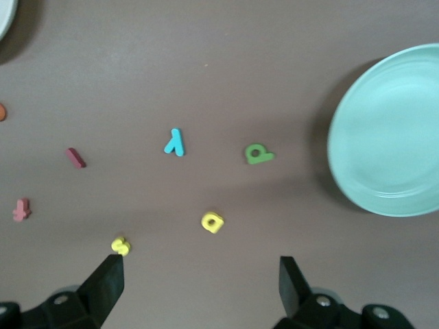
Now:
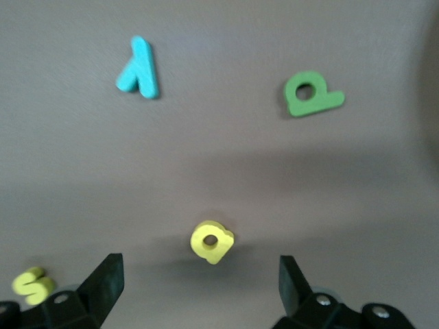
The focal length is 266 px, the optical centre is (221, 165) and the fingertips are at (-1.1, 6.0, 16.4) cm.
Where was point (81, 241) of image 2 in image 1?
[144, 223]
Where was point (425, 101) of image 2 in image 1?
[314, 156]
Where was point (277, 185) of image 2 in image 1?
[244, 196]
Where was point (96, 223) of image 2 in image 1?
[152, 214]
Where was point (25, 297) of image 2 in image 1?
[115, 251]
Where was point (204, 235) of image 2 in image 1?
[208, 219]
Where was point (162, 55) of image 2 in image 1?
[186, 136]
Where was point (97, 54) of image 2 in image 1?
[153, 135]
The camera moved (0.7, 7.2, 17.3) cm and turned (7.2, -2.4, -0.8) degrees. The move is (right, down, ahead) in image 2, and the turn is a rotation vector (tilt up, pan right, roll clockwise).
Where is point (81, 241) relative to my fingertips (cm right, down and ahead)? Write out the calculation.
In image 1: (144, 223)
Lens distortion: small
Without the rotation = (144, 223) rotated by (-7.2, 2.4, 0.8) degrees = (152, 257)
Parallax in x = 152 - 81 = 71 px
Pixels from centre = 152 - 221 = -69 px
Depth = (focal length * move right - pixels from centre * move ahead) / parallax = (266 * 0.7 - (-69) * 17.3) / 71 = (186.2 - (-1193.7)) / 71 = 1379.9 / 71 = 19.4 cm
Right of the camera = (x - centre x) * depth / focal length = (81 - 221) * 19.4 / 266 = -10.2 cm
Down from the camera = (y - centre y) * depth / focal length = (241 - 165) * 19.4 / 266 = 5.5 cm
Offset = (right, down, depth) - fingertips = (-10.2, 5.5, 19.4) - (-1.1, 6.0, 16.4) = (-9.1, -0.5, 3.0) cm
If I closed now, would that point be between the fingertips? no
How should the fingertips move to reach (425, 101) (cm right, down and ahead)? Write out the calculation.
In image 1: (314, 156)
Lens distortion: small
Without the rotation = (314, 156) rotated by (-7.2, 2.4, 0.8) degrees = (327, 191)
Parallax in x = 327 - 425 = -98 px
Pixels from centre = 327 - 221 = 106 px
Depth = (focal length * move right - pixels from centre * move ahead) / parallax = (266 * 0.7 - 106 * 17.3) / (-98) = (186.2 - 1833.8) / (-98) = -1647.6 / (-98) = 16.8 cm
Right of the camera: about 13.1 cm
Down from the camera: about -4.1 cm
Offset = (right, down, depth) - fingertips = (13.1, -4.1, 16.8) - (-1.1, 6.0, 16.4) = (14.2, -10.1, 0.4) cm
If I closed now, would that point be between the fingertips? no
